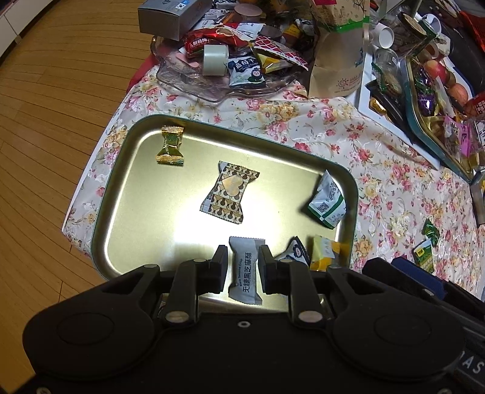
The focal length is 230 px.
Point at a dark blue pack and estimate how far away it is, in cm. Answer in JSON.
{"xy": [292, 253], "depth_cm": 25.7}
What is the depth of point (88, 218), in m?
0.243
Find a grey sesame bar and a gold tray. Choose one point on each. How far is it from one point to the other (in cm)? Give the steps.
Grey sesame bar: at (245, 269), depth ≈ 24.3 cm
Gold tray: at (100, 224), depth ≈ 22.2 cm
Difference in the image plane ≈ 17.6 cm
Depth difference = 24.3 - 22.2 = 2.1 cm
Distance = sqrt(difference in the image plane^2 + depth difference^2) = sqrt(17.6^2 + 2.1^2) = 17.7 cm
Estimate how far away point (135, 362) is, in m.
0.039
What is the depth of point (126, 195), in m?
0.253
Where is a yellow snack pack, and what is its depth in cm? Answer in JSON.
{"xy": [323, 253], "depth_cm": 26.2}
